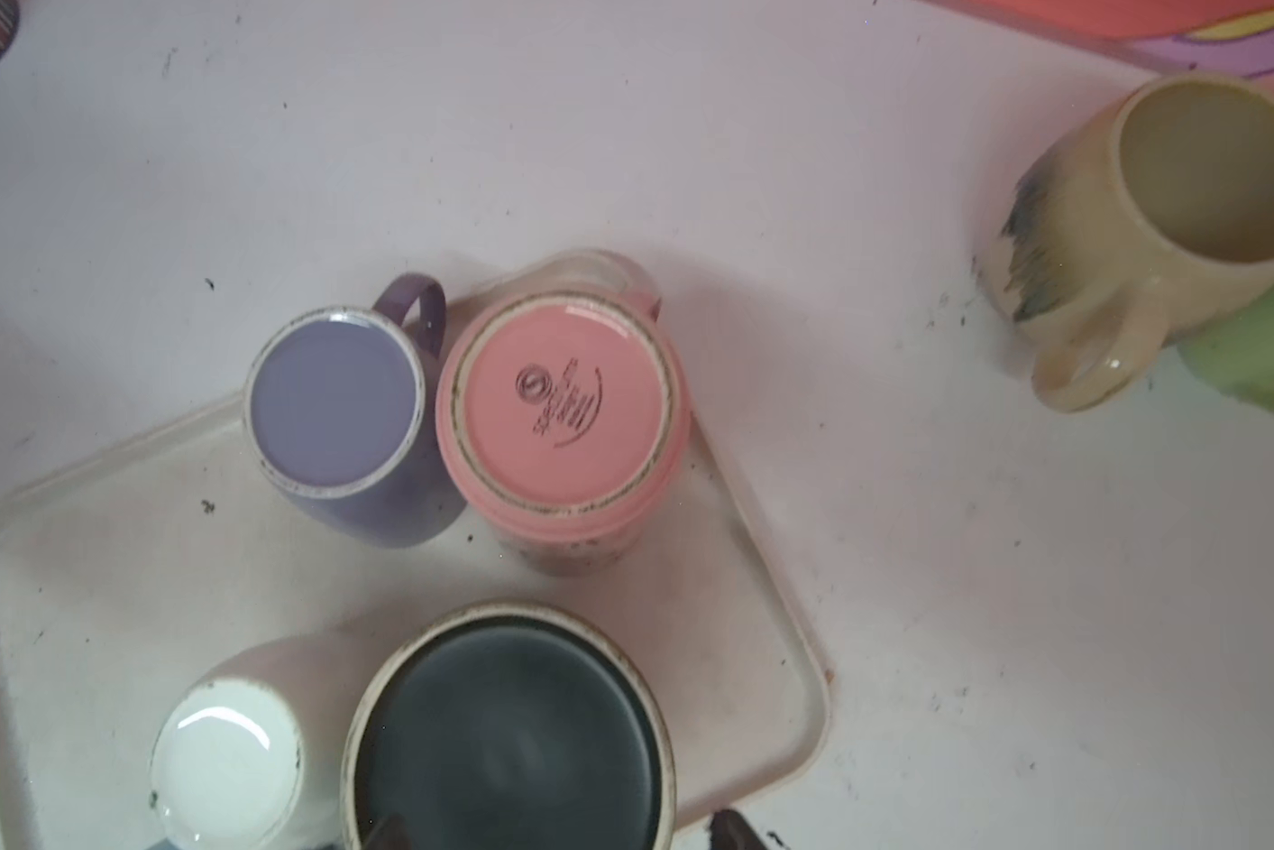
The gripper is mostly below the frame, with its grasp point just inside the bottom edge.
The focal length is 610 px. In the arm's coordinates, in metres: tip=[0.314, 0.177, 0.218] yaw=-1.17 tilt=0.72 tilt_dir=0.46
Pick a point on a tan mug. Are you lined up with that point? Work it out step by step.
Tan mug: pixel (1171, 206)
Spot straight below the gripper: (558, 757)
Offset right in the picture ≈ 0.294 m
Offset up in the picture ≈ 0.224 m
Picture right, in the arm's axes = (cos(yaw), sin(yaw)) = (cos(-1.17), sin(-1.17)) = (0.390, -0.921)
Picture up, in the arm's axes = (-sin(yaw), cos(yaw)) = (0.921, 0.390)
Move = offset right × picture right + offset up × picture up = 0.294 × (0.390, -0.921) + 0.224 × (0.921, 0.390) = (0.321, -0.183) m
New position = tip + move = (0.314, 0.177) + (0.321, -0.183) = (0.635, -0.006) m
Length of the move = √(0.321² + (-0.183)²) = 0.369 m
Lined up (within 0.02 m)? 0.369 ≥ 0.02, so no
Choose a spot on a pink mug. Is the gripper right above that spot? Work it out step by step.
Pink mug: pixel (563, 417)
Spot straight below the gripper: (558, 757)
Offset right in the picture ≈ 0.002 m
Offset up in the picture ≈ 0.100 m
Picture right, in the arm's axes = (cos(yaw), sin(yaw)) = (cos(-1.17), sin(-1.17)) = (0.390, -0.921)
Picture up, in the arm's axes = (-sin(yaw), cos(yaw)) = (0.921, 0.390)
Move = offset right × picture right + offset up × picture up = 0.002 × (0.390, -0.921) + 0.100 × (0.921, 0.390) = (0.093, 0.037) m
New position = tip + move = (0.314, 0.177) + (0.093, 0.037) = (0.407, 0.214) m
Length of the move = √(0.093² + 0.037²) = 0.100 m
Lined up (within 0.02 m)? 0.100 ≥ 0.02, so no
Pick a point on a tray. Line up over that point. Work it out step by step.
Tray: pixel (149, 563)
Spot straight below the gripper: (558, 757)
Offset right in the picture ≈ -0.214 m
Offset up in the picture ≈ 0.073 m
Picture right, in the arm's axes = (cos(yaw), sin(yaw)) = (cos(-1.17), sin(-1.17)) = (0.390, -0.921)
Picture up, in the arm's axes = (-sin(yaw), cos(yaw)) = (0.921, 0.390)
Move = offset right × picture right + offset up × picture up = -0.214 × (0.390, -0.921) + 0.073 × (0.921, 0.390) = (-0.016, 0.226) m
New position = tip + move = (0.314, 0.177) + (-0.016, 0.226) = (0.298, 0.403) m
Length of the move = √((-0.016)² + 0.226²) = 0.227 m
Already lined up (within 0.02 m)? 0.227 ≥ 0.02, so no
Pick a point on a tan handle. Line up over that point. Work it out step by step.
Tan handle: pixel (1086, 368)
Spot straight below the gripper: (558, 757)
Offset right in the picture ≈ 0.222 m
Offset up in the picture ≈ 0.137 m
Picture right, in the arm's axes = (cos(yaw), sin(yaw)) = (cos(-1.17), sin(-1.17)) = (0.390, -0.921)
Picture up, in the arm's axes = (-sin(yaw), cos(yaw)) = (0.921, 0.390)
Move = offset right × picture right + offset up × picture up = 0.222 × (0.390, -0.921) + 0.137 × (0.921, 0.390) = (0.213, -0.151) m
New position = tip + move = (0.314, 0.177) + (0.213, -0.151) = (0.527, 0.026) m
Length of the move = √(0.213² + (-0.151)²) = 0.261 m
Already lined up (within 0.02 m)? 0.261 ≥ 0.02, so no
